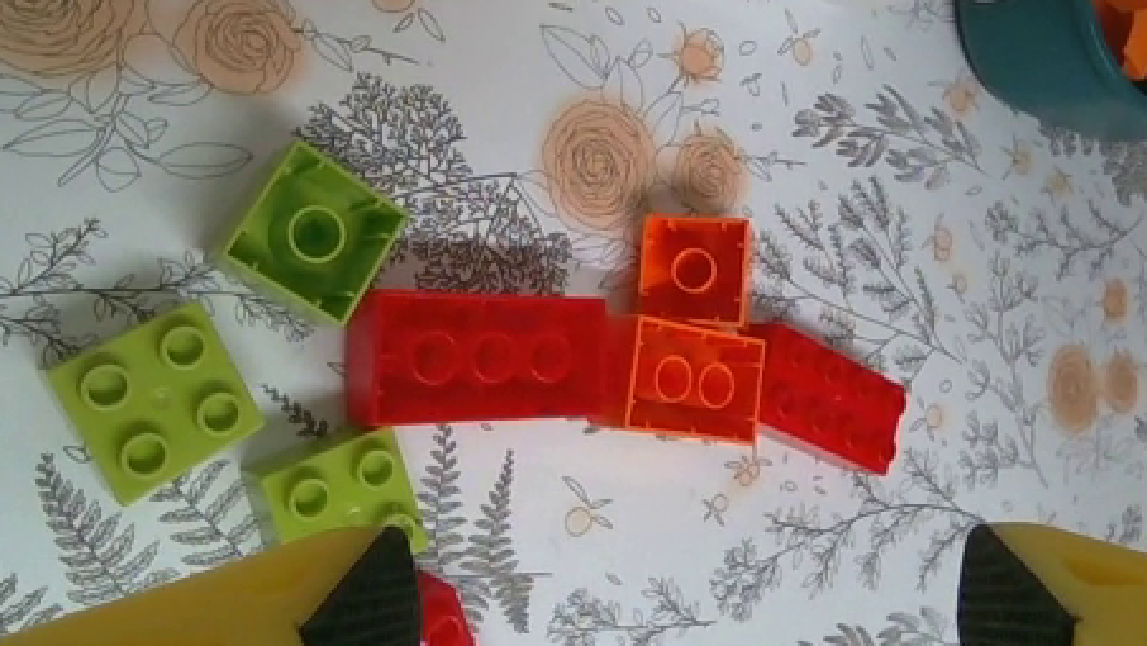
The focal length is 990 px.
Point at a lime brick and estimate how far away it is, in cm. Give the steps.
Location: (158, 399)
Endpoints: (122, 336), (191, 466)
Apparent span = √((191 - 122)² + (466 - 336)²) = 147 px
Actual span ≈ 3.1 cm
Depth = focal length · actual span / apparent span = 990 · 3.1 / 147 = 20.9 cm
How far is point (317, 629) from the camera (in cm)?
7.2
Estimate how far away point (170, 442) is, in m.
0.204
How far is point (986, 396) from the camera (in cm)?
39.9
